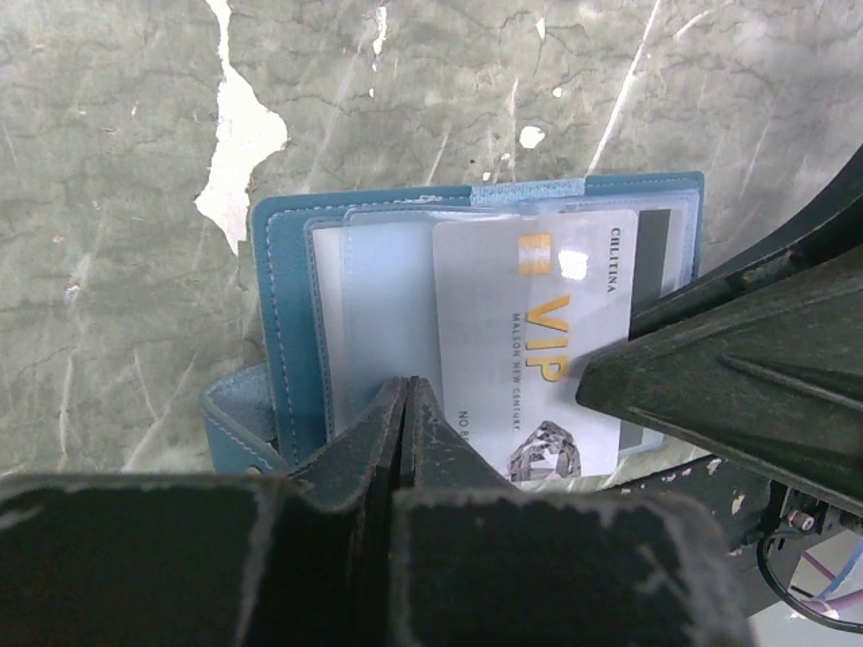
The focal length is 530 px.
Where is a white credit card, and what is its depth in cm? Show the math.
Location: (534, 290)
Edge pixels: (441, 353), (614, 343)
Apparent span = √((614 - 441)² + (353 - 343)²) = 173 px
Physical span ≈ 5.1 cm
Depth = focal length × physical span / apparent span = 530 × 5.1 / 173 = 15.6 cm
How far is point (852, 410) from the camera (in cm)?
12.3
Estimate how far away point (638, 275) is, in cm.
16.8
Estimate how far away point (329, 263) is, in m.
0.13
